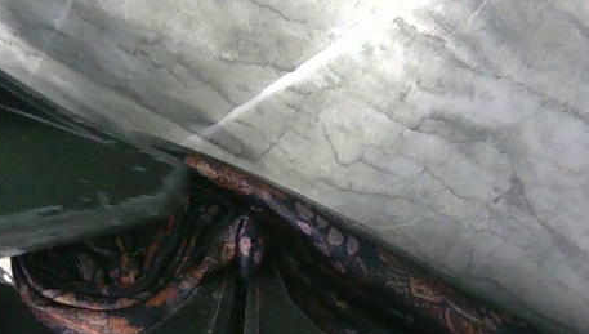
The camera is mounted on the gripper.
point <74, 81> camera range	14 cm
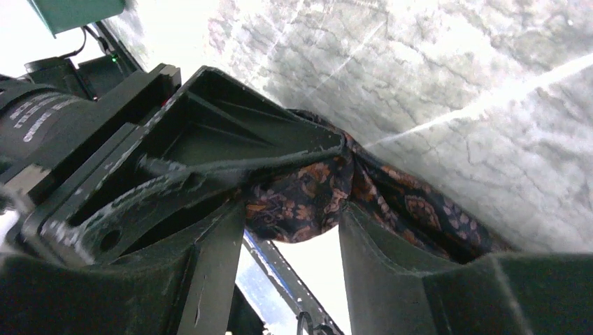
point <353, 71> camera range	14 cm
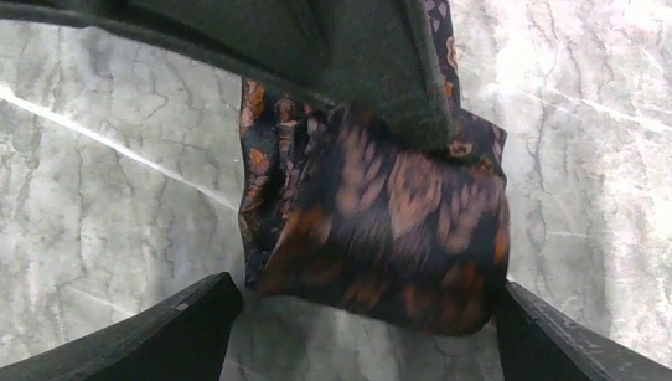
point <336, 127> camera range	12 cm
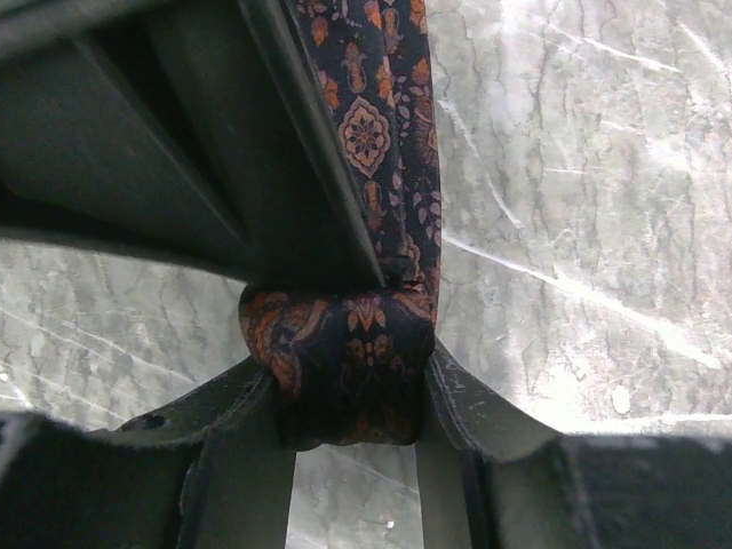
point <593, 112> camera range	15 cm
